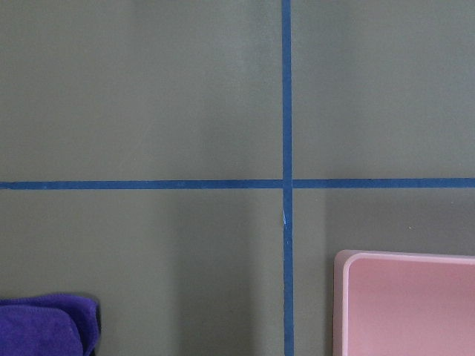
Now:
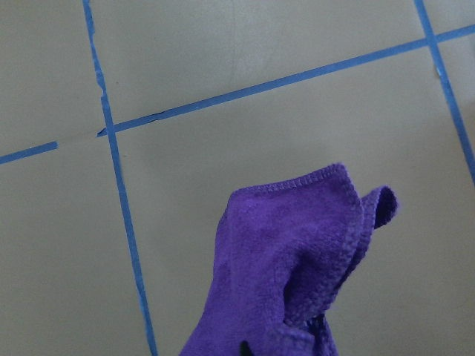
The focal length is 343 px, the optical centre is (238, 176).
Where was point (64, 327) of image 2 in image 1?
out of view
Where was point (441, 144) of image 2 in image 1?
[264, 296]
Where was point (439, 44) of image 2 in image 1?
[294, 190]
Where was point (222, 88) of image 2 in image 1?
[74, 175]
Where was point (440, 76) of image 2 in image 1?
[285, 225]
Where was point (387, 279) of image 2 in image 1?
out of view
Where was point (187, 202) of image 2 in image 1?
[12, 280]
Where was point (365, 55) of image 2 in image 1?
[218, 181]
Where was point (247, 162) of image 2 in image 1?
[77, 257]
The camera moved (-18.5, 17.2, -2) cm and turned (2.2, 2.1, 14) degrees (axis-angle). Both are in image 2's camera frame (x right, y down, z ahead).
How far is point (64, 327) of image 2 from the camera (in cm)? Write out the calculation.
In image 1: out of view, so can't triangulate
Depth ≈ 41.5 cm
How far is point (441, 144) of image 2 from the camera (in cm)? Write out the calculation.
In image 1: (264, 296)
Lens distortion: small
Corrected for the turn = (264, 296) rotated by (-2.2, -2.1, -14) degrees = (282, 302)
Shift in x = 282 − 441 = -159 px
Pixels from centre = 282 − 238 = 44 px
Depth = (focal length × move right − pixels from centre × move ahead) / shift = (343 × (-18.5) − 44 × (-2)) / (-159) = (-6345.5 − (-88)) / (-159) = -6257.5 / (-159) = 39.4 cm
